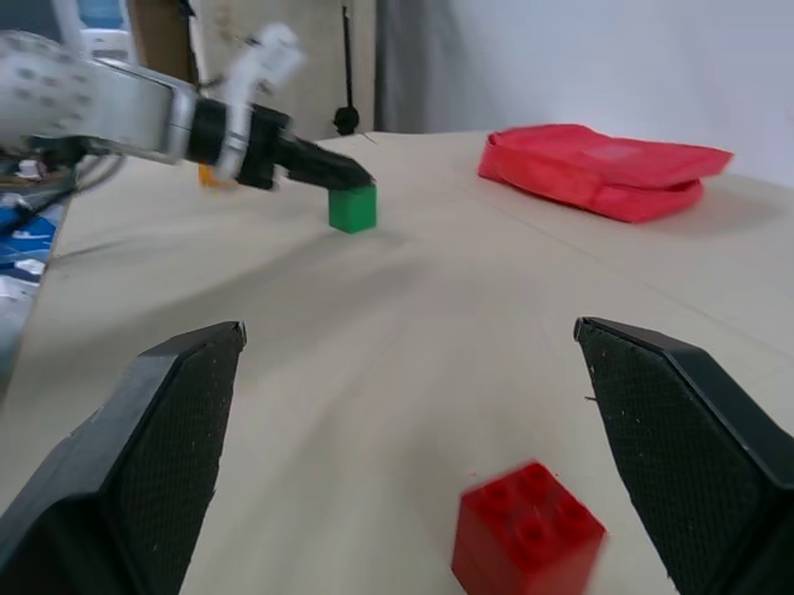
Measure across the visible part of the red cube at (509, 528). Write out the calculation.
Actual span ≈ 4.3 cm
Edge pixels: (455, 528), (604, 528)
Span in the image = 604 − 455 = 149 px
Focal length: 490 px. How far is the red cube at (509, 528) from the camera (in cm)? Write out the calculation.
Distance = focal length × actual span ÷ span in the image = 490 × 4.3 ÷ 149 = 14.1 cm
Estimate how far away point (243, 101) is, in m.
0.334
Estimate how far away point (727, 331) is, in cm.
29.2
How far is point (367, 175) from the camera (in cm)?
41.0
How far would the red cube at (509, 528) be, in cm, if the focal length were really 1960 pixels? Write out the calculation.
Distance = focal length × actual span ÷ span in the image = 1960 × 4.3 ÷ 149 = 56.6 cm
